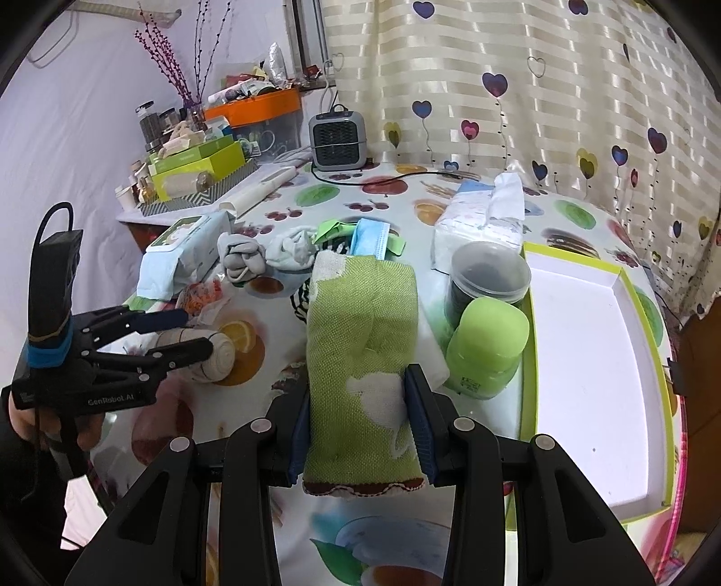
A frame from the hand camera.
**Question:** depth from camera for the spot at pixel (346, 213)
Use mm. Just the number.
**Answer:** 407

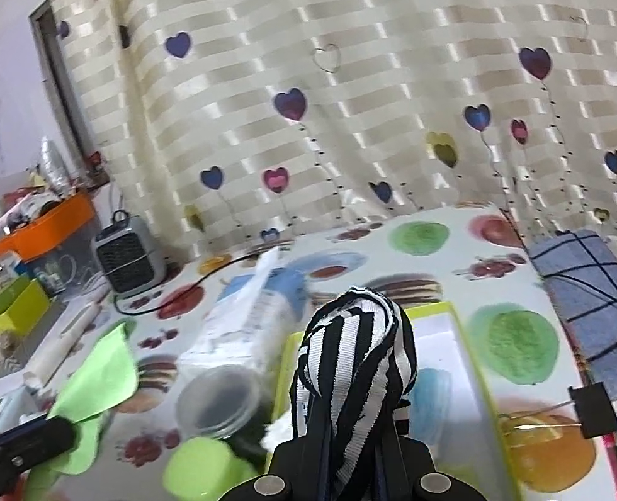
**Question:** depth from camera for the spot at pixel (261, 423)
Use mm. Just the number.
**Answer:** 263

